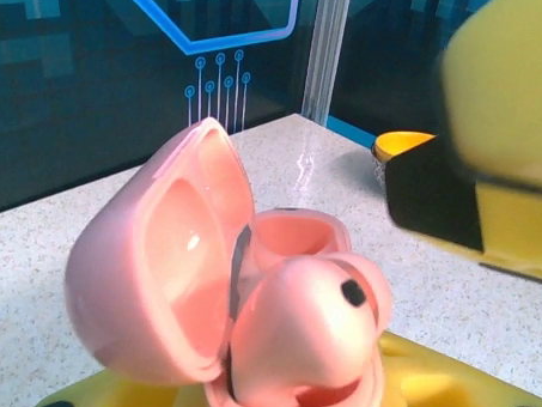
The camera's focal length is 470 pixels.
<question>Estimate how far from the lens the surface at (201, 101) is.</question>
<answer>Approx. 68.5 cm</answer>
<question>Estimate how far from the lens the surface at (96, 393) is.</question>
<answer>Approx. 6.6 cm</answer>
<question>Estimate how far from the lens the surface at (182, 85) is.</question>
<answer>Approx. 64.9 cm</answer>
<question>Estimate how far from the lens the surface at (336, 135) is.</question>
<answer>Approx. 79.0 cm</answer>
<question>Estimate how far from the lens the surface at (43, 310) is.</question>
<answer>Approx. 43.0 cm</answer>
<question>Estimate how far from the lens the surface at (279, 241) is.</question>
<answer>Approx. 9.6 cm</answer>
